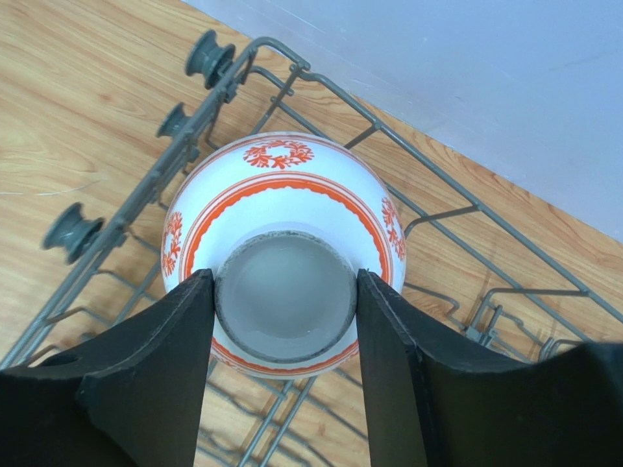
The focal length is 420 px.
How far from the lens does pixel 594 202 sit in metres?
0.381

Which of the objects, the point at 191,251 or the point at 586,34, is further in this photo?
the point at 586,34

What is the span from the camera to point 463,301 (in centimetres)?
36.9

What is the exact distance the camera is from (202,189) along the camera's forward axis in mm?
157

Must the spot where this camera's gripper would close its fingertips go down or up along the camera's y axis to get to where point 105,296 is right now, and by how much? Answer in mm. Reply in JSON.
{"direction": "down", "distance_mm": 26}

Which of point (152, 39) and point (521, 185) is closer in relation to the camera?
point (152, 39)

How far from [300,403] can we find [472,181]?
0.791 feet

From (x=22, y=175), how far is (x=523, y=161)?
0.383 m

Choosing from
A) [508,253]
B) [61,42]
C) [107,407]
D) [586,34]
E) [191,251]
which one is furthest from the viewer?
[508,253]

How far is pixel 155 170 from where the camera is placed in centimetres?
21.6

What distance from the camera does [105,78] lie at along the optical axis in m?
0.291

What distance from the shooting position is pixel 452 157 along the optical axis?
1.244 ft

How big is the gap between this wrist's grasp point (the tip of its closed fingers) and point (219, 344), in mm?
39

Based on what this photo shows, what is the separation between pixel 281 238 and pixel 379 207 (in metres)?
0.047

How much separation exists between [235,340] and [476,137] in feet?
0.939

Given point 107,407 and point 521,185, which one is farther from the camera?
point 521,185

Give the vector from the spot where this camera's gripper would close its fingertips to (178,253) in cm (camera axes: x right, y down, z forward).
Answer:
(-4.0, -0.9, 0.8)

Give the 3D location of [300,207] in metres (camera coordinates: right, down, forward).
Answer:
(-0.004, -0.009, 0.147)

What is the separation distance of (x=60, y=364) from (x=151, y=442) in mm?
26

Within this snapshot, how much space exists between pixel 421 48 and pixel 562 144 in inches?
5.24

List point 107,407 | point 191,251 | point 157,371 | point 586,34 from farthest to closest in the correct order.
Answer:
point 586,34 > point 191,251 > point 157,371 > point 107,407

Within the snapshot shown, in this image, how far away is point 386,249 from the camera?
0.540 ft

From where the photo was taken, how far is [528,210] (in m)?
0.401

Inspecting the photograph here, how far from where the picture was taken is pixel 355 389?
33.0 centimetres

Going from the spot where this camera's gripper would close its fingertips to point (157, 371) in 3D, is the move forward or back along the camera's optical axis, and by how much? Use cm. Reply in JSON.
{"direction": "back", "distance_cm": 6.6}

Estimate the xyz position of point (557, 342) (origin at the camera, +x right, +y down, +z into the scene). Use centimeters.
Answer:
(22.2, 9.9, 39.4)

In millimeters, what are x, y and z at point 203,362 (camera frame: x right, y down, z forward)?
(-34, 41, 129)
